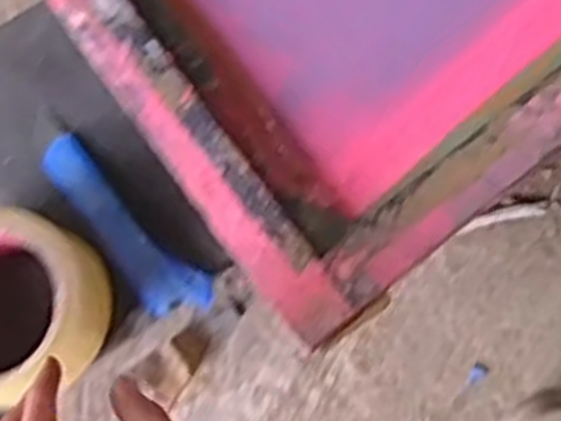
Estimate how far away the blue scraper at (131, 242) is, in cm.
55.6
